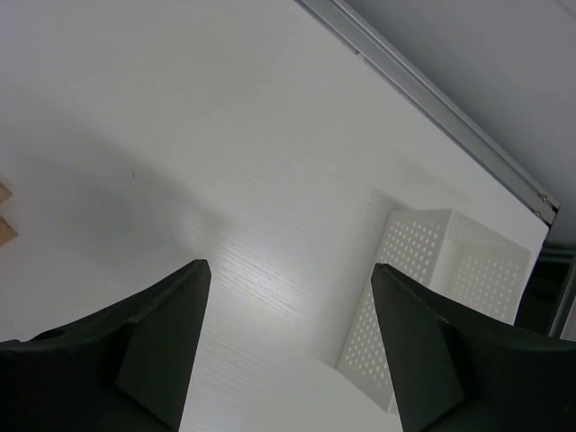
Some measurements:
The spot at pixel <409, 206> appears at a camera distance of 44.1 cm.
From the lens, the spot at pixel <526, 25> is about 34.2 cm away.
Of the spot at pixel <204, 202> and the spot at pixel <452, 286>, the lower depth value goes to the spot at pixel <204, 202>.
From the lens, the spot at pixel <191, 57> is about 35.0 cm away.
